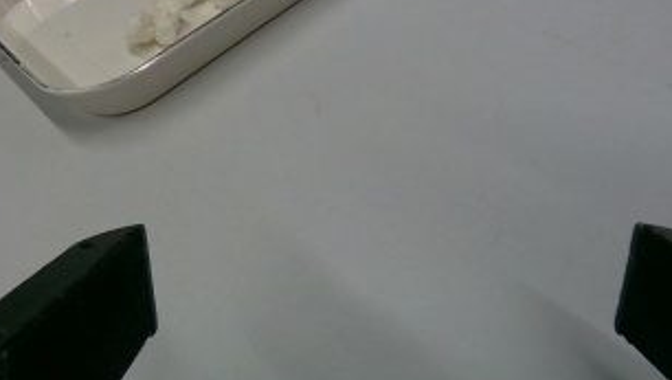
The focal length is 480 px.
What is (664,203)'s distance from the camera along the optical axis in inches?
4.88

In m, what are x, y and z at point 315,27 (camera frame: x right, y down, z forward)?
(-0.009, -0.067, 0.198)

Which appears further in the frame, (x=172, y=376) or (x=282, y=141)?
(x=282, y=141)

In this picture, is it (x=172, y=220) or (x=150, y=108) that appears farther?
(x=150, y=108)

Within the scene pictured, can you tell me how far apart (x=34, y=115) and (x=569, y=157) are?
0.651 ft

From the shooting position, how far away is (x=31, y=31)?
231 millimetres

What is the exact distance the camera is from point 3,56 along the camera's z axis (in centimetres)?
22.6

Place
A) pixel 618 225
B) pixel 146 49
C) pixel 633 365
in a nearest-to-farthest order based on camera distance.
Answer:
pixel 633 365
pixel 618 225
pixel 146 49

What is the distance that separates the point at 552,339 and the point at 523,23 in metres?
0.12

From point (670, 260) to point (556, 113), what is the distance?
0.08 m

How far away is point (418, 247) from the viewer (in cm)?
12.7

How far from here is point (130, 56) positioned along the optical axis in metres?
0.20

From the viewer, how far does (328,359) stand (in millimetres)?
112

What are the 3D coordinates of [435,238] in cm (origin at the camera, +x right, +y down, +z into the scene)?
(2.7, 1.3, 12.8)

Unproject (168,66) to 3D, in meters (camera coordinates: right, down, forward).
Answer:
(-0.061, -0.045, 0.176)

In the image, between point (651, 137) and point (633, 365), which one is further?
point (651, 137)

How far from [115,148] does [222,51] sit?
57 mm

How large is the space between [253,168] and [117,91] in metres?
0.06

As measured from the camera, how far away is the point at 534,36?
17.3 centimetres

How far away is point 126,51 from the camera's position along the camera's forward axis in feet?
0.68

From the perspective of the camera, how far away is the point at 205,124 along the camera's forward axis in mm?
172

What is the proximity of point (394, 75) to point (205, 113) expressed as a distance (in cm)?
7.0

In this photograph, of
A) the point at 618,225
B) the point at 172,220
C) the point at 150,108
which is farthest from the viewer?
the point at 150,108
